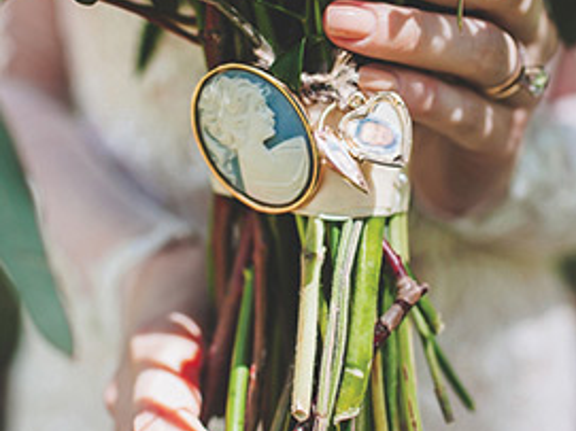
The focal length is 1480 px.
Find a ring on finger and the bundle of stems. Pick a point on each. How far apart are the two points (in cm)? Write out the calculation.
Ring on finger: pixel (521, 83), depth ≈ 46.7 cm
Bundle of stems: pixel (330, 353), depth ≈ 40.3 cm
Gap in the image plane ≈ 9.7 cm
Depth gap = 46.7 − 40.3 = 6.4 cm
Straight-line distance = √(gap in the image plane² + depth gap²) = √(9.7² + 6.4²) = 11.6 cm
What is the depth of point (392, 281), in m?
0.428
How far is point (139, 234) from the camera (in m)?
0.617
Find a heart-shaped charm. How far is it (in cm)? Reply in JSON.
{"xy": [379, 130], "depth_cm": 40.2}
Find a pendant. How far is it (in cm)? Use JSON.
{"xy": [256, 139], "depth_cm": 40.9}
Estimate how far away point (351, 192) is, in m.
0.406
